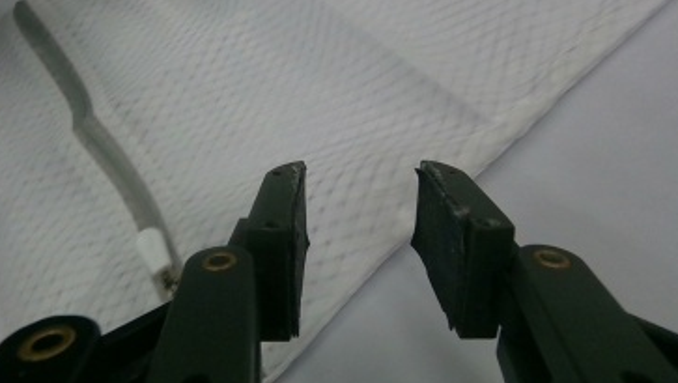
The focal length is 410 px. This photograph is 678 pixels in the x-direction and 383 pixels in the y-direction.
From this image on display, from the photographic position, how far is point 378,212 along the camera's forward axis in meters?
0.15

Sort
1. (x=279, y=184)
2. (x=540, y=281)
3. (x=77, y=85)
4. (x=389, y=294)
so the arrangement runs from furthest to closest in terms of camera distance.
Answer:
(x=77, y=85), (x=389, y=294), (x=279, y=184), (x=540, y=281)

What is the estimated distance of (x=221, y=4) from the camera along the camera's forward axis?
227 millimetres

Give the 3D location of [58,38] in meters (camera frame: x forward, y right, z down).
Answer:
(0.251, -0.176, -0.096)

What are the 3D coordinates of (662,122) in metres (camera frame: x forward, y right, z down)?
(0.142, 0.115, -0.025)

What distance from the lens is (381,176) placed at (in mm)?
161

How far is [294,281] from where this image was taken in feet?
0.25

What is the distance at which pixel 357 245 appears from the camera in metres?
0.15

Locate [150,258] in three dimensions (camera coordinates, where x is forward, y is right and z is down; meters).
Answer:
(0.166, -0.077, 0.028)

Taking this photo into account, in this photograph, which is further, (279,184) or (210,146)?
(210,146)

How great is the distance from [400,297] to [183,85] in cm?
15.2

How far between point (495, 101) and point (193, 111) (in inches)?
5.49

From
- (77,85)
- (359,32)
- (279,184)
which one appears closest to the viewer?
(279,184)

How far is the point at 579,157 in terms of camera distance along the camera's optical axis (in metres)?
0.14

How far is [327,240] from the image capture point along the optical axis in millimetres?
154

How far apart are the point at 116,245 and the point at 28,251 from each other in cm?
4.8

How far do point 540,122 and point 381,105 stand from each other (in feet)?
0.21

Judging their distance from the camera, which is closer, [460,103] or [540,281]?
[540,281]

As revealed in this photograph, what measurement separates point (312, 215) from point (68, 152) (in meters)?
0.14

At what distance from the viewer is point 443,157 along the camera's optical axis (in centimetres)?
15.7

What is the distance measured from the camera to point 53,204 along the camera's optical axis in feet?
0.64

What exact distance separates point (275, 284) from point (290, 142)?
0.11 meters

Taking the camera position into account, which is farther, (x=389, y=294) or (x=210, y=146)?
(x=210, y=146)
